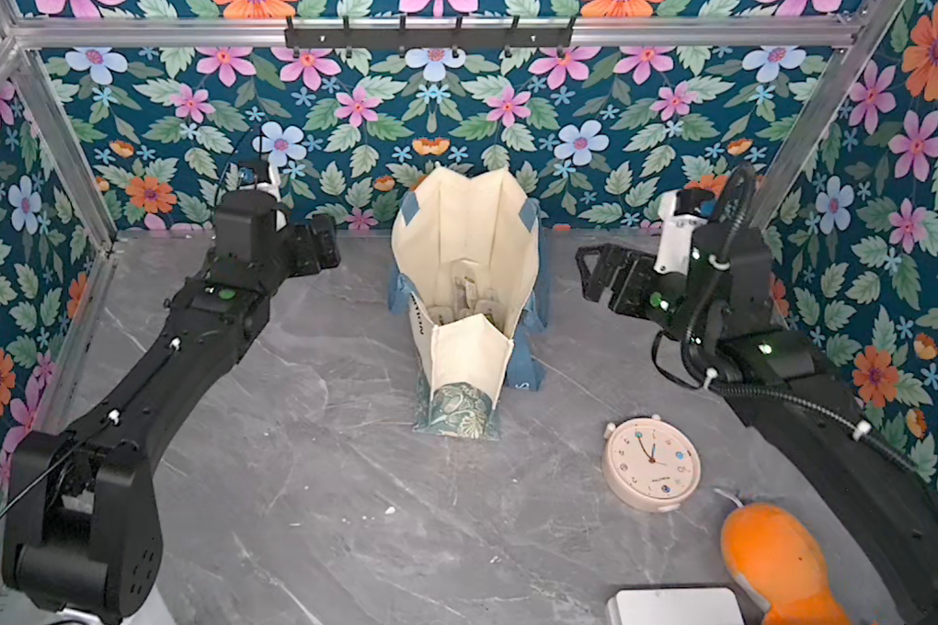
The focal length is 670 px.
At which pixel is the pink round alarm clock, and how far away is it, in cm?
(652, 462), 92.5 cm
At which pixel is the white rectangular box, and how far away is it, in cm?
(646, 622), 78.5 cm
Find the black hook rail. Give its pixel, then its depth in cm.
(381, 38), 93.9 cm
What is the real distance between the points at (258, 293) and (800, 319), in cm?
94.0
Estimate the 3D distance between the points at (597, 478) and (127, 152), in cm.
90.7
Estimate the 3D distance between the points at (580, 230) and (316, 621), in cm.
82.4
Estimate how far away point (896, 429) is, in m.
0.927
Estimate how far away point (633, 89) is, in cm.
104.2
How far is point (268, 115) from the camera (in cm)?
107.6
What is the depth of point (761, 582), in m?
0.783
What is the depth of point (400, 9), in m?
0.942
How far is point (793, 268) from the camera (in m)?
1.145
